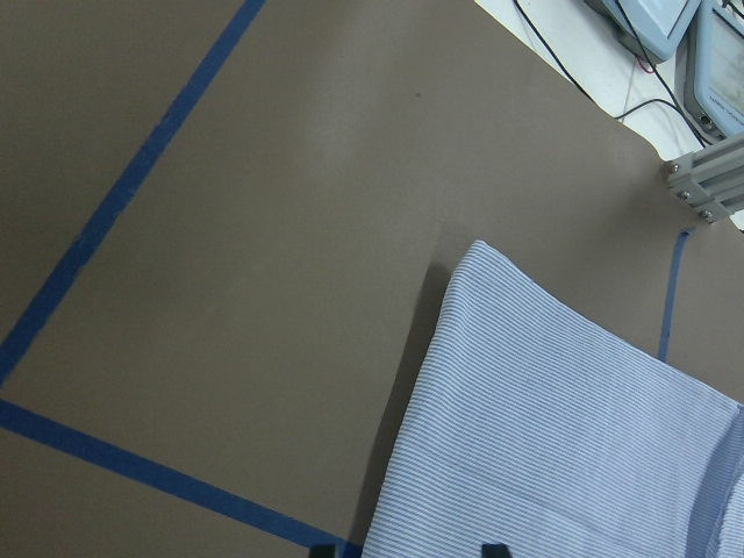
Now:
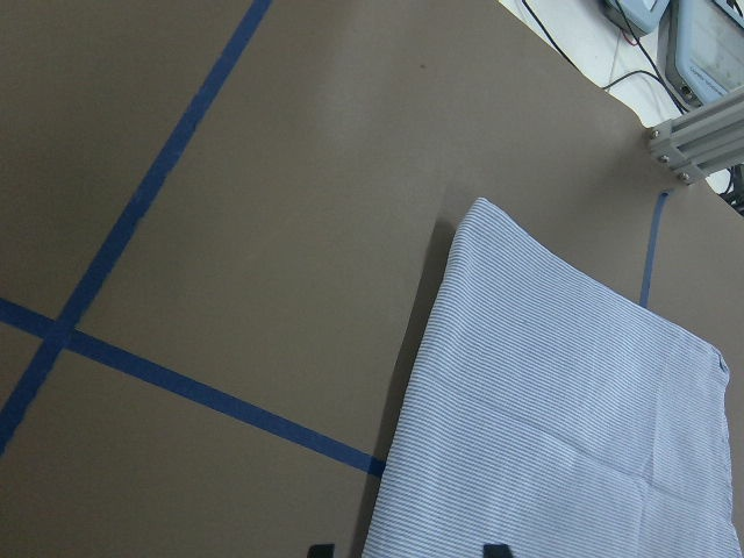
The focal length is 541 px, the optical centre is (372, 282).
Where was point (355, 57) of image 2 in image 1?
[341, 85]
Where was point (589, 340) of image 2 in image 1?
[602, 399]
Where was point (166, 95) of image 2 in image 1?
[122, 127]
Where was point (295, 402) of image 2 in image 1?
[256, 480]
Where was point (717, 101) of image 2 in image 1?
[740, 135]
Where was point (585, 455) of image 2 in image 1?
[597, 534]
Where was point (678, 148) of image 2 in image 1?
[699, 184]
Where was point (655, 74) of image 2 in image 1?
[672, 104]
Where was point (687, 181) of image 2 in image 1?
[710, 220]
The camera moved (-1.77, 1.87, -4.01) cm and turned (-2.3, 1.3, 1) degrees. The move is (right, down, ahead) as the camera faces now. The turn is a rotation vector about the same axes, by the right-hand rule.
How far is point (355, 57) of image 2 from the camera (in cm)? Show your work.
Same point in image 1: (341, 85)
Lens distortion: small
Without the rotation = (341, 85) rotated by (2.3, -1.3, -1) degrees = (324, 60)
Parallax in x = 324 - 355 = -31 px
Pixels from centre = 324 - 372 = -48 px
Depth = (focal length * move right - pixels from centre * move ahead) / parallax = (541 * (-1.77) - (-48) * (-4.01)) / (-31) = (-957.57 - 192.48) / (-31) = -1150.05 / (-31) = 37.1 cm
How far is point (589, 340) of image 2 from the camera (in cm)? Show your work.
Same point in image 1: (602, 399)
Lens distortion: small
Without the rotation = (602, 399) rotated by (2.3, -1.3, -1) degrees = (588, 372)
Parallax in y = 372 - 340 = 32 px
Pixels from centre = 372 - 282 = 90 px
Depth = (focal length * move down - pixels from centre * move ahead) / parallax = (541 * 1.87 - 90 * (-4.01)) / 32 = (1011.67 - (-360.9)) / 32 = 1372.57 / 32 = 42.9 cm
